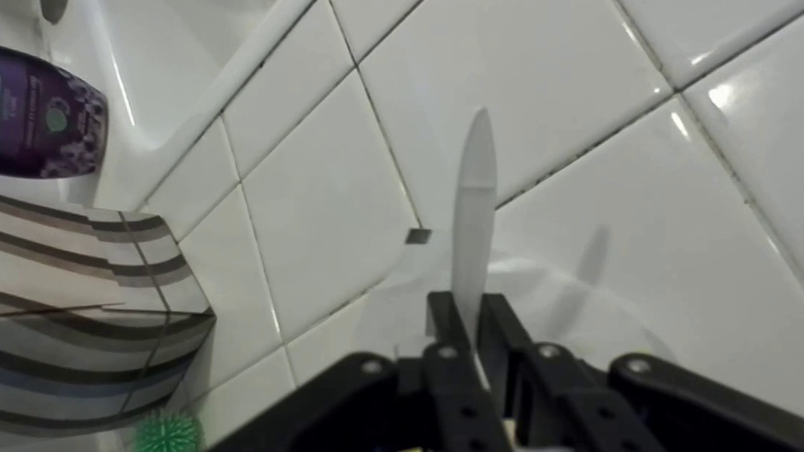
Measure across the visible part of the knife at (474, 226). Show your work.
Real size ≈ 1.2 cm
Endpoints: (452, 224), (493, 228)
Size in the image = sqrt((493 - 452)^2 + (228 - 224)^2) = 41 px
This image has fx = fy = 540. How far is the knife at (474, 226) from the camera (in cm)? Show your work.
Depth = focal length * real size / size in the image = 540 * 1.2 / 41 = 15.8 cm
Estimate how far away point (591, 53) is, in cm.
20.6
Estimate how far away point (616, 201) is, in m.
0.20
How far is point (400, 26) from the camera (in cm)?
27.1
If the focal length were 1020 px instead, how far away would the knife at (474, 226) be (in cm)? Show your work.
Depth = focal length * real size / size in the image = 1020 * 1.2 / 41 = 29.9 cm
